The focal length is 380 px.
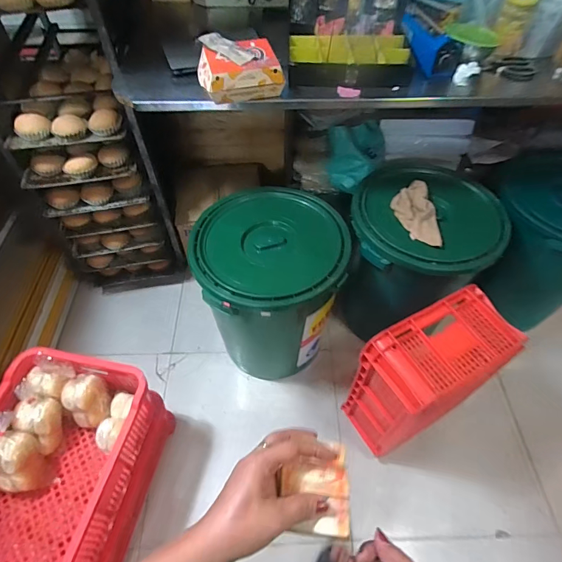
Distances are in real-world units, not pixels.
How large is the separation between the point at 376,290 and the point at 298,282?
44.1 centimetres

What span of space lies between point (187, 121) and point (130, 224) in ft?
1.70

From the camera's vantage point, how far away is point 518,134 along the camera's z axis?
1388 mm

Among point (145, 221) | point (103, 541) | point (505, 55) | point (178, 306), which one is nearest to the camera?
point (103, 541)

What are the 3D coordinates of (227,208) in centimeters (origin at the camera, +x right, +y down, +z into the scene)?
(-15.6, -21.3, 110.1)

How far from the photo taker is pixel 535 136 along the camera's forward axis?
1378 mm

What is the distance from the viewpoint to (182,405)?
132.0 centimetres

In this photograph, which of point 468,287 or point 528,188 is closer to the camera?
point 468,287

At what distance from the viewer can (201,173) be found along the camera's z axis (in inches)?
65.66

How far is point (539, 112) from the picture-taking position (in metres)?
1.33

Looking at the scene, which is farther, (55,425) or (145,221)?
(145,221)

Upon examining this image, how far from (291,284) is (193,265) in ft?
0.88

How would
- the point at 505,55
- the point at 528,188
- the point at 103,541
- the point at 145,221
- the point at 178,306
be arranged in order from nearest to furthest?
1. the point at 103,541
2. the point at 505,55
3. the point at 528,188
4. the point at 145,221
5. the point at 178,306

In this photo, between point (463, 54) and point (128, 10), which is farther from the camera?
point (128, 10)

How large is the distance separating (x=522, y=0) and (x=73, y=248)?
1.55 metres

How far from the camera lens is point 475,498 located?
1096 mm

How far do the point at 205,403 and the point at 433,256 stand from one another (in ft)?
2.94

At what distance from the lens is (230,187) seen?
155.1 centimetres

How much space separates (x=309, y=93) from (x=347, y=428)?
3.342 feet

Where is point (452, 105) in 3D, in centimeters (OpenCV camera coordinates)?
(52.2, -53.4, 114.4)

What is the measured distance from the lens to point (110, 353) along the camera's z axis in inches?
54.80

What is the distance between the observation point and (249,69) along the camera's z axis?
829mm

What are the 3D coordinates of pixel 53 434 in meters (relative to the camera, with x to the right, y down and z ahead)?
(-0.610, 0.412, 1.010)
